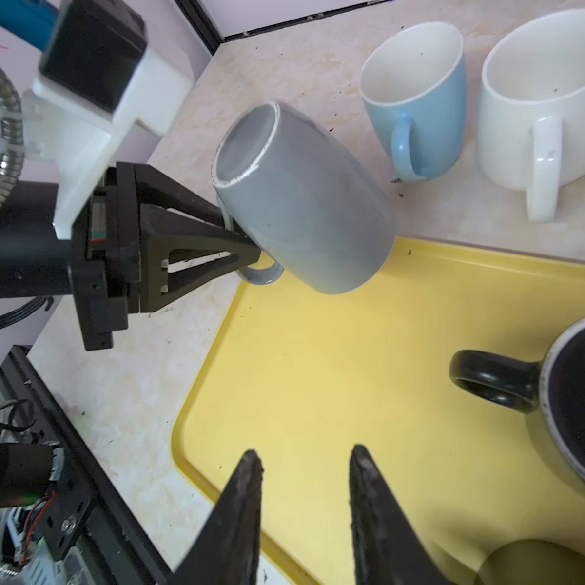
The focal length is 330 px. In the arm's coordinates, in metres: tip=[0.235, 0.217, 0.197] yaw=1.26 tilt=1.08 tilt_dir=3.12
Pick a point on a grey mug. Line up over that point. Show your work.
Grey mug: pixel (304, 213)
Spot straight below the gripper: (424, 486)
Gap right in the image ≈ -0.015 m
Gap up in the image ≈ 0.118 m
Image right, in the arm's axes = (cos(yaw), sin(yaw)) = (cos(1.26), sin(1.26)) = (0.306, 0.952)
Image up, in the arm's axes = (-sin(yaw), cos(yaw)) = (-0.952, 0.306)
Move = gap right × image right + gap up × image up = -0.015 × (0.306, 0.952) + 0.118 × (-0.952, 0.306) = (-0.117, 0.022) m
New position = tip + move = (0.235, 0.217) + (-0.117, 0.022) = (0.118, 0.239) m
Length of the move = √((-0.117)² + 0.022²) = 0.119 m
Lined up before moving (within 0.02 m)? 0.119 ≥ 0.02, so no
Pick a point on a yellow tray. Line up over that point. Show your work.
Yellow tray: pixel (329, 379)
Spot straight below the gripper: (424, 486)
Gap right in the image ≈ -0.070 m
Gap up in the image ≈ 0.080 m
Image right, in the arm's axes = (cos(yaw), sin(yaw)) = (cos(1.26), sin(1.26)) = (0.306, 0.952)
Image up, in the arm's axes = (-sin(yaw), cos(yaw)) = (-0.952, 0.306)
Move = gap right × image right + gap up × image up = -0.070 × (0.306, 0.952) + 0.080 × (-0.952, 0.306) = (-0.098, -0.042) m
New position = tip + move = (0.235, 0.217) + (-0.098, -0.042) = (0.137, 0.175) m
Length of the move = √((-0.098)² + (-0.042)²) = 0.107 m
Lined up before moving (within 0.02 m)? 0.107 ≥ 0.02, so no
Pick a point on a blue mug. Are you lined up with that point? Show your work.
Blue mug: pixel (419, 101)
Spot straight below the gripper: (424, 486)
Gap right in the image ≈ 0.057 m
Gap up in the image ≈ 0.229 m
Image right, in the arm's axes = (cos(yaw), sin(yaw)) = (cos(1.26), sin(1.26)) = (0.306, 0.952)
Image up, in the arm's axes = (-sin(yaw), cos(yaw)) = (-0.952, 0.306)
Move = gap right × image right + gap up × image up = 0.057 × (0.306, 0.952) + 0.229 × (-0.952, 0.306) = (-0.201, 0.124) m
New position = tip + move = (0.235, 0.217) + (-0.201, 0.124) = (0.034, 0.341) m
Length of the move = √((-0.201)² + 0.124²) = 0.236 m
Lined up (within 0.02 m)? 0.236 ≥ 0.02, so no
